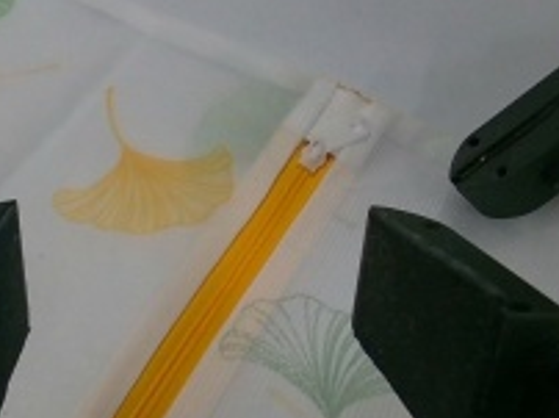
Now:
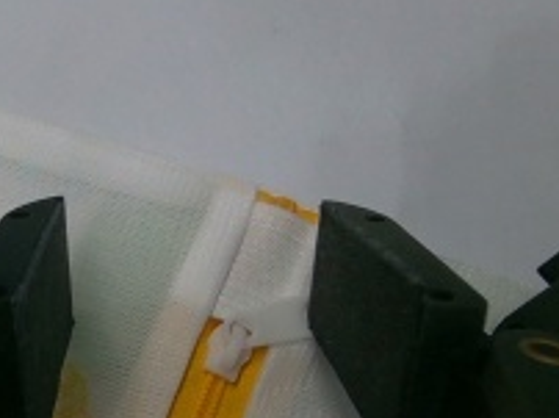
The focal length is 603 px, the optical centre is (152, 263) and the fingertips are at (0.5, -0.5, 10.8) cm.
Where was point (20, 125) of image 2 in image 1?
[199, 37]
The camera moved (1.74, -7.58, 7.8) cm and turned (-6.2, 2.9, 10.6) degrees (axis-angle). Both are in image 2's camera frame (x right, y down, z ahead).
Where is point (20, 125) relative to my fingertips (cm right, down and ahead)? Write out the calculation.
In image 1: (199, 37)
Lens distortion: small
Corrected for the turn = (199, 37) rotated by (6.2, -2.9, -10.6) degrees = (120, -43)
Parallax in y = -43 - 125 = -168 px
Pixels from centre = -43 - 263 = -306 px
Depth = (focal length * move down - pixels from centre * move ahead) / parallax = (603 * (-7.58) - (-306) * 7.8) / (-168) = (-4570.74 - (-2386.8)) / (-168) = -2183.94 / (-168) = 13.0 cm
Right of the camera = (x - centre x) * depth / focal length = (20 - 152) * 13.0 / 603 = -2.8 cm
Down from the camera = (y - centre y) * depth / focal length = (125 - 263) * 13.0 / 603 = -3.0 cm
Offset = (right, down, depth) - fingertips = (-2.8, -3.0, 13.0) - (0.5, -0.5, 10.8) = (-3.3, -2.5, 2.2) cm
If I closed now, would that point be between the fingertips? no
